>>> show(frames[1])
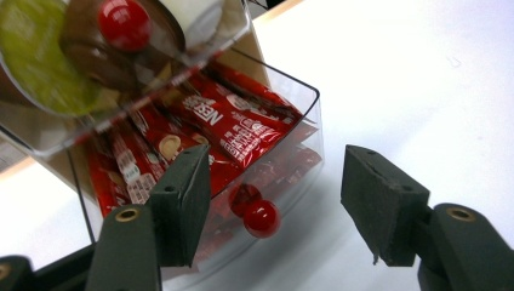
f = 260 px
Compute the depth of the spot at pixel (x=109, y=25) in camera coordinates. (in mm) 88 mm
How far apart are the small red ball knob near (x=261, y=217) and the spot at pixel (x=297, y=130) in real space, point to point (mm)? 48 mm
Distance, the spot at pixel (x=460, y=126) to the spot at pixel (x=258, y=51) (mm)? 150 mm
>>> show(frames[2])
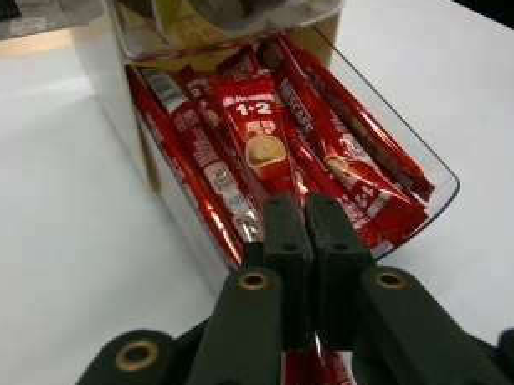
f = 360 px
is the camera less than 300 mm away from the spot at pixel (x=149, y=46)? yes
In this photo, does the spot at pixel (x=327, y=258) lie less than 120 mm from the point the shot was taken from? yes
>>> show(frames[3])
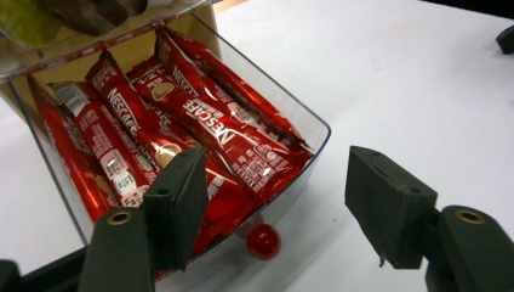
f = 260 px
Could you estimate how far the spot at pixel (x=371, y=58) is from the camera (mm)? 290 mm
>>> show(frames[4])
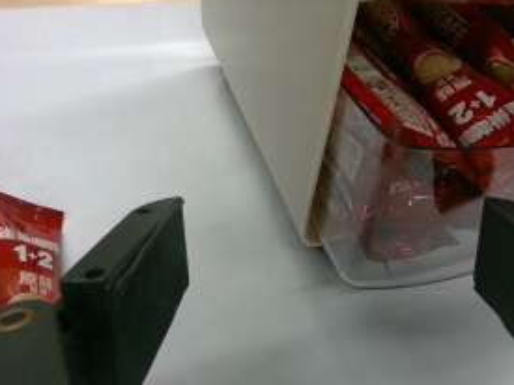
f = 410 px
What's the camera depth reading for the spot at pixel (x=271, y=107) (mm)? 143 mm
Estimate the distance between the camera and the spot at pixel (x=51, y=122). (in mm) 210 mm
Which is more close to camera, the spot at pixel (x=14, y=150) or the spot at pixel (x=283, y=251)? the spot at pixel (x=283, y=251)
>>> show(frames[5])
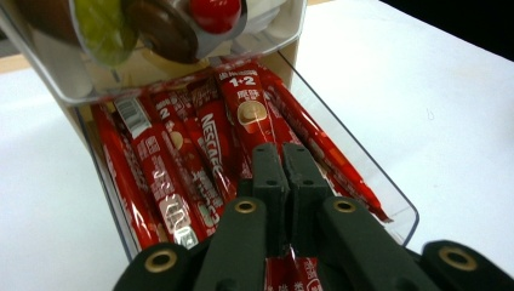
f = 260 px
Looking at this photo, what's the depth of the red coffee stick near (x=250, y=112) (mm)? 135 mm
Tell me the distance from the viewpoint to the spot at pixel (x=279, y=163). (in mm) 95 mm
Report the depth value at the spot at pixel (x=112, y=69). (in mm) 115 mm
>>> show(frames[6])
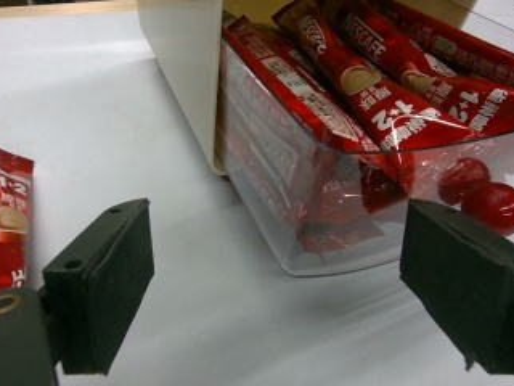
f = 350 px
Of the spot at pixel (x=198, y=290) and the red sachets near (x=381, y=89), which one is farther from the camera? the spot at pixel (x=198, y=290)
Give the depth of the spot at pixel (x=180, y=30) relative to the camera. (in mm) 156 mm
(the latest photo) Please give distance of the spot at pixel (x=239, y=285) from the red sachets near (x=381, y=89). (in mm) 93 mm
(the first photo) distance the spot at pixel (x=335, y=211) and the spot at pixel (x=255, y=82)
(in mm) 96 mm
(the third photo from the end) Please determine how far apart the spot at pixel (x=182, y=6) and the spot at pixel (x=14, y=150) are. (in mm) 169 mm
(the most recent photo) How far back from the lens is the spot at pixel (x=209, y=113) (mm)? 142 mm
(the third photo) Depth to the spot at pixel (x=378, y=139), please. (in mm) 211 mm
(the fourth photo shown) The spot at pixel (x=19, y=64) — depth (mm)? 244 mm
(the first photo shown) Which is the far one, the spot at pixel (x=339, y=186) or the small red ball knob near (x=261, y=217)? the spot at pixel (x=339, y=186)
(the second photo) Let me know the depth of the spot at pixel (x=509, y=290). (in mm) 204 mm
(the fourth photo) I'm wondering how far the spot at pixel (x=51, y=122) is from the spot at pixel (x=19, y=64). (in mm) 61 mm
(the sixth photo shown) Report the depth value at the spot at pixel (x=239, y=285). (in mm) 147 mm
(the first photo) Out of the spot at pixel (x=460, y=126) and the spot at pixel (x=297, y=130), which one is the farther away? the spot at pixel (x=460, y=126)
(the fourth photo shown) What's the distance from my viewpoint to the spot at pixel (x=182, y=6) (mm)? 304 mm
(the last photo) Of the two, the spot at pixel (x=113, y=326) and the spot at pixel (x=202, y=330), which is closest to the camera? the spot at pixel (x=113, y=326)
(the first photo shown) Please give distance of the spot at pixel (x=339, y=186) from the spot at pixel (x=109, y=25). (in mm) 157 mm
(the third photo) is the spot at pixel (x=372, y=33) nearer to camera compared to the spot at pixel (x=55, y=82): no
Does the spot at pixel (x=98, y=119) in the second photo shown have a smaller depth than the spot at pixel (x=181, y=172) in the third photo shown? no
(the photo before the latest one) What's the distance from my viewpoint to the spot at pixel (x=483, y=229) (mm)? 187 mm
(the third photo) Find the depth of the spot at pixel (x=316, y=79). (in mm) 275 mm
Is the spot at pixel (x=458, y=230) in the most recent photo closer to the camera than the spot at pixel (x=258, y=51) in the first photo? yes
